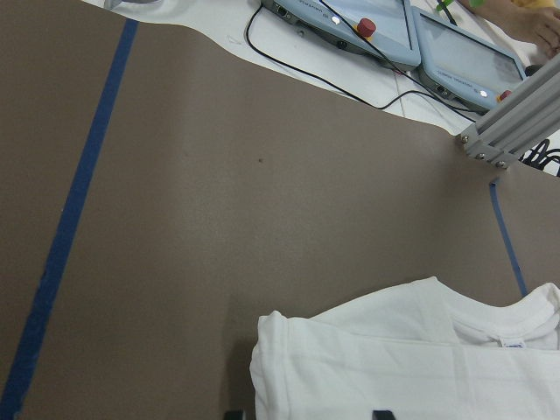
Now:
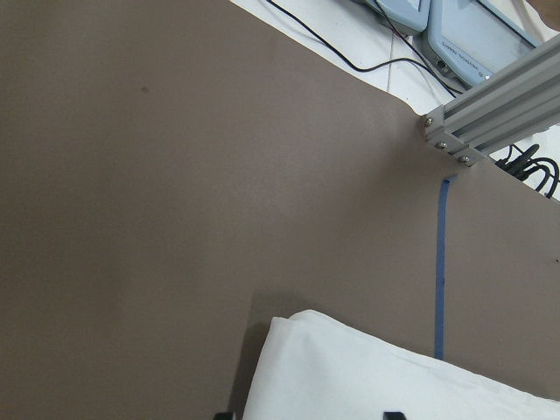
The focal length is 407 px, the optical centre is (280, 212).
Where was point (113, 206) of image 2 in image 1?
[269, 254]
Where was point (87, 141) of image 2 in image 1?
[236, 207]
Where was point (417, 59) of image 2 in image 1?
[420, 89]
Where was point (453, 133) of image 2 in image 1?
[489, 144]
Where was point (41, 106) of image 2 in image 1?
[198, 187]
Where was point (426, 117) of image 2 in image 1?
[461, 136]
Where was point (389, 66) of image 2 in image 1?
[400, 100]
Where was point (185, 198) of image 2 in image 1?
[314, 237]
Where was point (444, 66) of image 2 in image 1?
[443, 90]
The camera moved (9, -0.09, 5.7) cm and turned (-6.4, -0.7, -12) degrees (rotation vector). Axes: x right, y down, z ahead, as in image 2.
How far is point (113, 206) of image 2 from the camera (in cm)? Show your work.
Match in image 1: (269, 254)
Lens distortion: small
With the camera's turn undone = (269, 254) rotated by (6.4, 0.7, 12) degrees = (270, 206)
Shift in x = 270 - 113 = 157 px
Pixels from centre = 270 - 280 = -10 px
Depth = (focal length * move right - pixels from centre * move ahead) / shift = (407 * 9 - (-10) * 5.7) / 157 = (3663 - (-57)) / 157 = 3720 / 157 = 23.7 cm
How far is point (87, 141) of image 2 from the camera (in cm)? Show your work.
Match in image 1: (236, 207)
Lens distortion: small
With the camera's turn undone = (236, 207) rotated by (6.4, 0.7, 12) degrees = (247, 153)
Shift in x = 247 - 87 = 160 px
Pixels from centre = 247 - 280 = -33 px
Depth = (focal length * move right - pixels from centre * move ahead) / shift = (407 * 9 - (-33) * 5.7) / 160 = (3663 - (-188.1)) / 160 = 3851.1 / 160 = 24.1 cm
